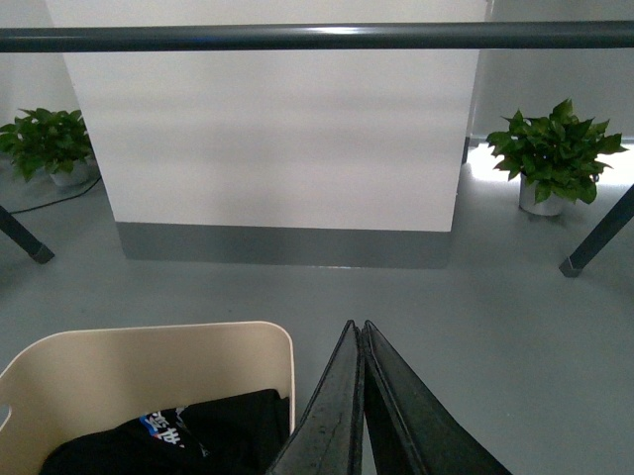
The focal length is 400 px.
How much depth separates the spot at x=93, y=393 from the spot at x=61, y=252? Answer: 58.4 centimeters
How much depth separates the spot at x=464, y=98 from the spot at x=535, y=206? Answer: 44.1 centimeters
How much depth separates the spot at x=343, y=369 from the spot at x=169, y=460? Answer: 46.5 centimeters
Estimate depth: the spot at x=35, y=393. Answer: 50.1 centimeters
